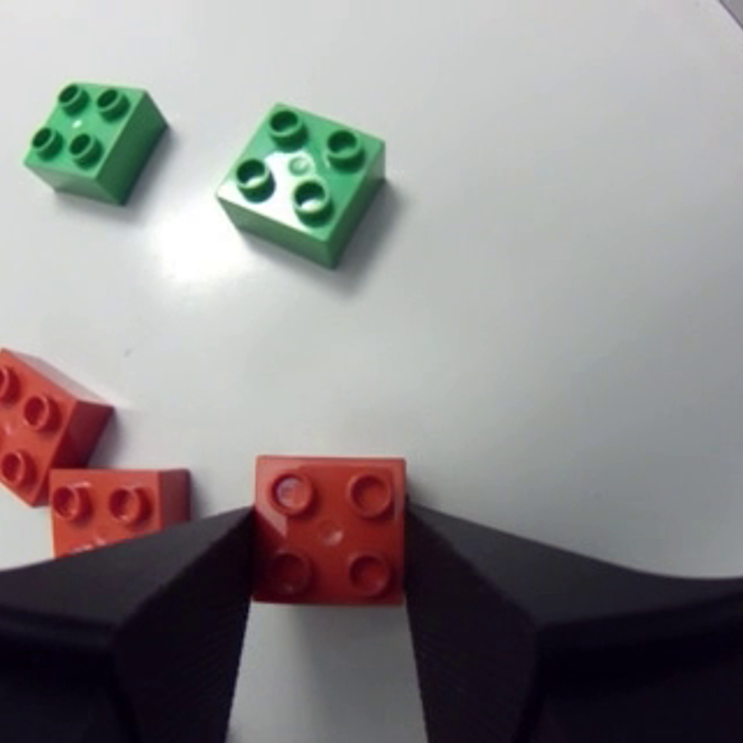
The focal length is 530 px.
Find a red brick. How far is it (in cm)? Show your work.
Position in the image: (330, 528)
Edge pixels: (328, 605), (331, 458)
Size in pixels = √((331 - 328)² + (605 - 458)²) = 147 px
True size ≈ 3.1 cm
Distance = focal length × true size / size in pixels = 530 × 3.1 / 147 = 11.2 cm
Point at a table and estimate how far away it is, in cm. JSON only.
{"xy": [653, 349], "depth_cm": 12.3}
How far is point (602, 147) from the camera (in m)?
0.132
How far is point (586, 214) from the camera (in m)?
0.130
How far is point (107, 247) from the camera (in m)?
0.142
